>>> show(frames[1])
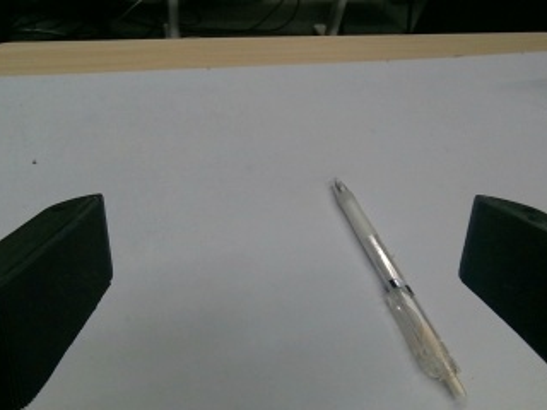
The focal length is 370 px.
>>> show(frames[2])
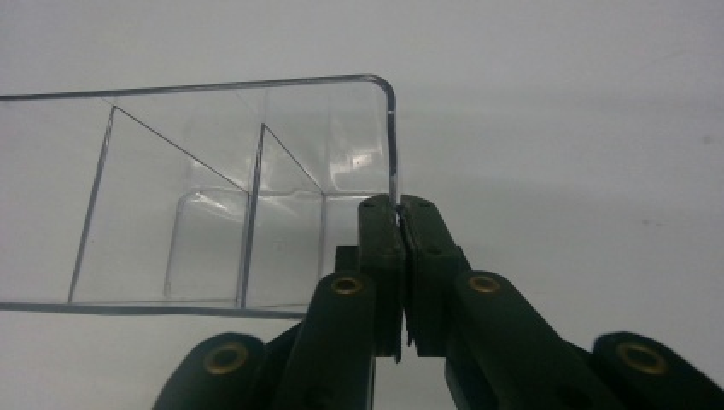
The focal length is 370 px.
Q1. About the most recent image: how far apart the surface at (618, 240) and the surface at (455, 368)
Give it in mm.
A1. approx 137 mm

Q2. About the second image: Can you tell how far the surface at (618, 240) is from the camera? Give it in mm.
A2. 167 mm from the camera.

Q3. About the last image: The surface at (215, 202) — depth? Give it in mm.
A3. 205 mm from the camera.

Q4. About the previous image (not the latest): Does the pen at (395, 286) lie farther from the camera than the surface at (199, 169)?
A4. Nope.

